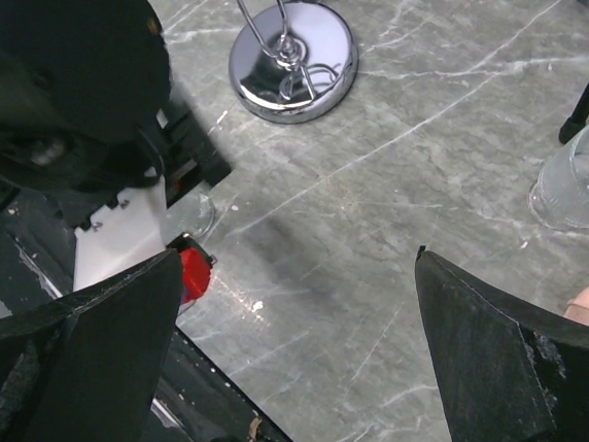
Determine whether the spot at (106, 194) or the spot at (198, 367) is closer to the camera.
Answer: The spot at (106, 194)
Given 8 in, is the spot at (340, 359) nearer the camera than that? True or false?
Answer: False
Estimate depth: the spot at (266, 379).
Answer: Roughly 15.8 in
